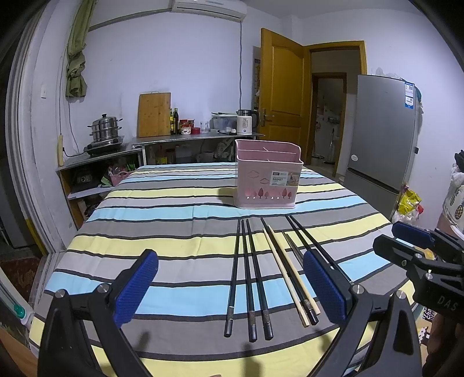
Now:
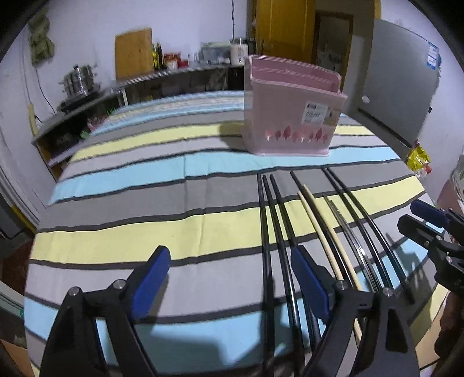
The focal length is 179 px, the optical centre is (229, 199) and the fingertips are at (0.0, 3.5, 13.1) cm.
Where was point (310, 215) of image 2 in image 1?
[268, 241]
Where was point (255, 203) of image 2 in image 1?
[234, 234]
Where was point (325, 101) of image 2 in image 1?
[286, 169]
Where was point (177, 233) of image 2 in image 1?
[184, 245]
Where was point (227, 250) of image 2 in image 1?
[212, 253]
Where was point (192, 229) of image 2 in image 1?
[193, 244]
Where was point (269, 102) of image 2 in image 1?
[248, 173]
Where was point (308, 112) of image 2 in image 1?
[273, 178]
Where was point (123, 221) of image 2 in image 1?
[152, 236]
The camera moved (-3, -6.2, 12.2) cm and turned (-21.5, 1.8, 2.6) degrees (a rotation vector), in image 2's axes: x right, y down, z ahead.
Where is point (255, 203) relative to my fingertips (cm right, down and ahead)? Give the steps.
Same point in image 1: (234, 234)
Lens distortion: small
Without the rotation = (234, 234) rotated by (21.5, -1.8, -2.6) degrees = (228, 166)
Parallax in y = 166 - 203 = -37 px
Pixels from centre = 166 - 199 = -33 px
Depth = (focal length * move down - pixels from centre * move ahead) / parallax = (179 * (-6.2) - (-33) * 12.2) / (-37) = (-1109.8 - (-402.6)) / (-37) = -707.2 / (-37) = 19.1 cm
Right of the camera = (x - centre x) * depth / focal length = (255 - 229) * 19.1 / 179 = 2.8 cm
Down from the camera = (y - centre y) * depth / focal length = (203 - 199) * 19.1 / 179 = 0.4 cm
Offset = (right, down, depth) - fingertips = (2.8, 0.4, 19.1) - (0.0, 3.5, 13.1) = (2.8, -3.1, 6.0) cm
Is that point where the fingertips would close? no
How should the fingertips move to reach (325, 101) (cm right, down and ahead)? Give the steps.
Same point in image 1: (286, 169)
Lens distortion: too large to triangulate
Depth: about 19.4 cm
Right of the camera: about 13.2 cm
Down from the camera: about -13.4 cm
Offset = (right, down, depth) - fingertips = (13.2, -13.4, 19.4) - (0.0, 3.5, 13.1) = (13.2, -16.9, 6.3) cm
Is that point where the fingertips would close? no
